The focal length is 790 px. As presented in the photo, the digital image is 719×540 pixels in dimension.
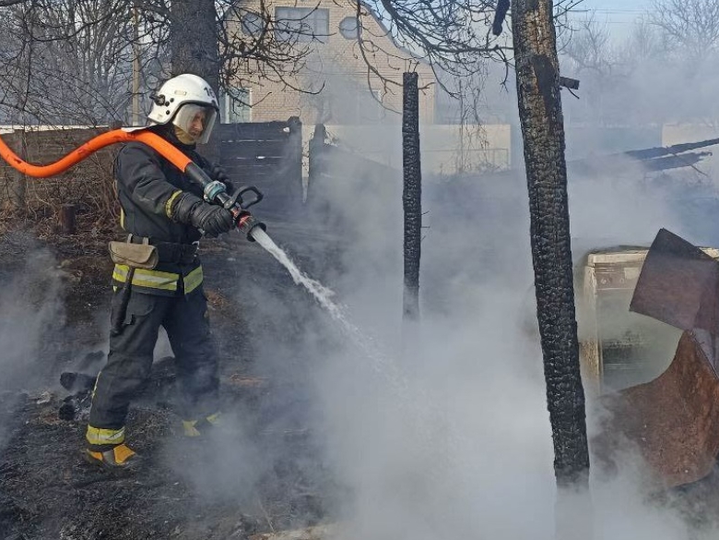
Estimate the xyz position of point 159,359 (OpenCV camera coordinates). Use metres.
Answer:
(-1.38, 0.62, 5.40)

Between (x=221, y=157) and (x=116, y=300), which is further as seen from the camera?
(x=221, y=157)

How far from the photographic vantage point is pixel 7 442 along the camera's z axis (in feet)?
13.4

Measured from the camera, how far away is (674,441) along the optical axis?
3677mm

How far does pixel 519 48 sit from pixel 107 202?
616cm

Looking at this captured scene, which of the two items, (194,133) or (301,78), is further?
(301,78)

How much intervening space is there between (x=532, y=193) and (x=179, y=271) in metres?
1.89

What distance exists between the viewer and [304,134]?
84.9ft

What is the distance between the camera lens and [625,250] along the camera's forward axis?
16.1 ft

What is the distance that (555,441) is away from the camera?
9.51ft

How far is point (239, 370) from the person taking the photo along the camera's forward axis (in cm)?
541

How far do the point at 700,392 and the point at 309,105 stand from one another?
95.4ft

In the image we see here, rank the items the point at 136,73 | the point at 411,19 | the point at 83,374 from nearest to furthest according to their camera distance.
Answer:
the point at 83,374, the point at 411,19, the point at 136,73

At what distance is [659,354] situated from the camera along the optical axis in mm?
4708

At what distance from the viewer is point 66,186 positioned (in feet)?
27.0

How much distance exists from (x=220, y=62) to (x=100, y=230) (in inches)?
83.5

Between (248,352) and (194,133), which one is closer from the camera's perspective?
(194,133)

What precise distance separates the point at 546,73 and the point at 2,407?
3579 mm

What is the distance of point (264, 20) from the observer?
7050 millimetres

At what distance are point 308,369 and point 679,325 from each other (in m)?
2.54

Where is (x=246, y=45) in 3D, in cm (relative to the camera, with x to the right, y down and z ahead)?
(-106, -210, 733)

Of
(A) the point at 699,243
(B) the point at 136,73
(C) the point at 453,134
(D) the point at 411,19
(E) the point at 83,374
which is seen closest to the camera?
(E) the point at 83,374

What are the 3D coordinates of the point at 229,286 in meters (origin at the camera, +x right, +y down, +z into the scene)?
(-1.19, 0.15, 7.12)
